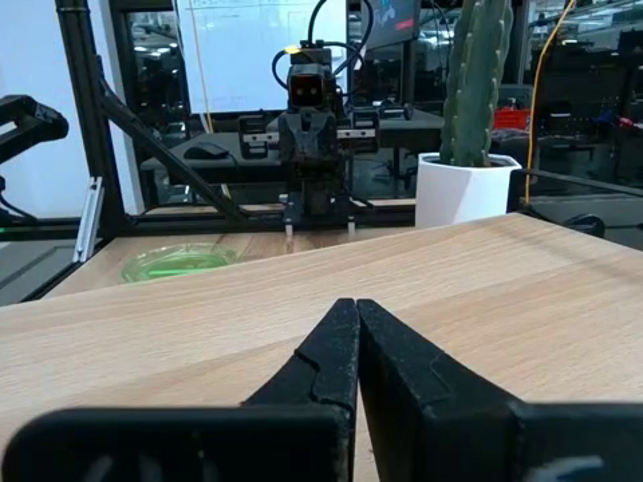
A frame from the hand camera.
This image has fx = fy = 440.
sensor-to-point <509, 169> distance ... 0.55 metres.
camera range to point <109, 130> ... 0.73 metres.
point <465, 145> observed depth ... 0.57 metres.
